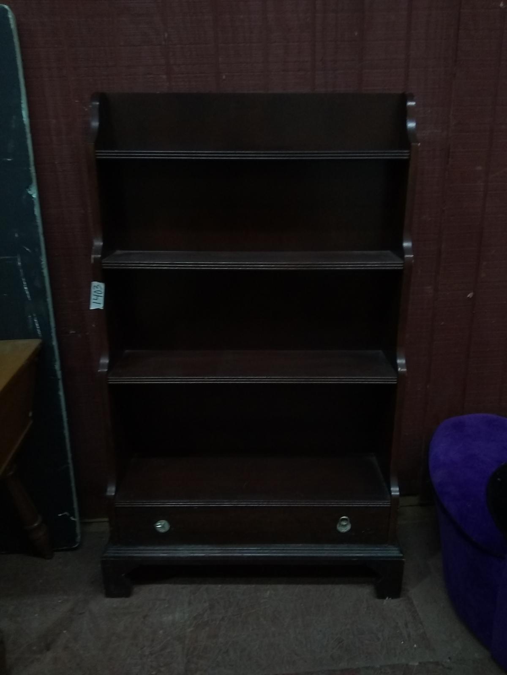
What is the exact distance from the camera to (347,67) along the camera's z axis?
5.61ft

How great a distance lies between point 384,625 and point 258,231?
1.28 metres

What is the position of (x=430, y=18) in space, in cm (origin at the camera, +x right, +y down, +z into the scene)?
(54, -97, 167)

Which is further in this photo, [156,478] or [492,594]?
[156,478]

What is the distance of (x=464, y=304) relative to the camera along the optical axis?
6.42ft

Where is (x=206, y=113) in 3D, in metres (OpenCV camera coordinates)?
(-0.14, -0.68, 1.66)

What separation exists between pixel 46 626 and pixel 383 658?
102 centimetres

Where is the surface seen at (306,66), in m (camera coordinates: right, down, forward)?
(0.16, -0.84, 1.71)

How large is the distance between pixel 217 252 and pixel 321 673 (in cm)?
126

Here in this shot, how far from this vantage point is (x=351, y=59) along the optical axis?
170 cm

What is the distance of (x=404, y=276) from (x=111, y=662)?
1.38 metres

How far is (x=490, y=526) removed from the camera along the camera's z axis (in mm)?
1533

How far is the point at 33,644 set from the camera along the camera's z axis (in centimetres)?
164

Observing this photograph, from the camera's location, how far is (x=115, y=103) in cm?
164

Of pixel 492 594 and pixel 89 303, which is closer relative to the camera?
pixel 492 594

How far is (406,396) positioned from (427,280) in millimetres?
443

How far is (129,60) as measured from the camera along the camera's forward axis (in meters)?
1.69

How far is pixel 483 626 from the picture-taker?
5.25 ft

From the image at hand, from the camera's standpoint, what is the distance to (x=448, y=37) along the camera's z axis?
1.69 metres

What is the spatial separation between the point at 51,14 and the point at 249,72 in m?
0.61

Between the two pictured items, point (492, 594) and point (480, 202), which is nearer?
point (492, 594)
